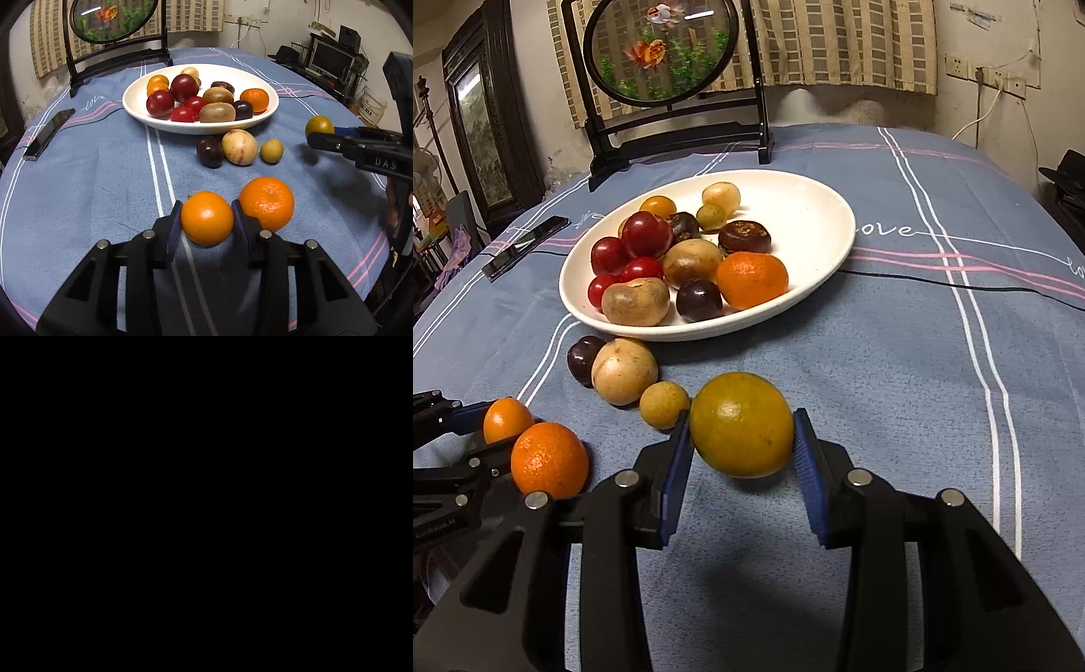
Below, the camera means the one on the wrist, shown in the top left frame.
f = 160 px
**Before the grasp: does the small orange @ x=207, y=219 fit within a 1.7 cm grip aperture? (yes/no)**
no

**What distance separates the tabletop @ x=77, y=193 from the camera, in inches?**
Its depth is about 5.1 in.

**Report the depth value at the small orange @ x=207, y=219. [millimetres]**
About 98 mm.

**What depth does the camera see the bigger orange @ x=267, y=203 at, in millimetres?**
About 101 mm.

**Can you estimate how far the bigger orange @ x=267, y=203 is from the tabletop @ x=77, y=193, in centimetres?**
roughly 18.6 cm

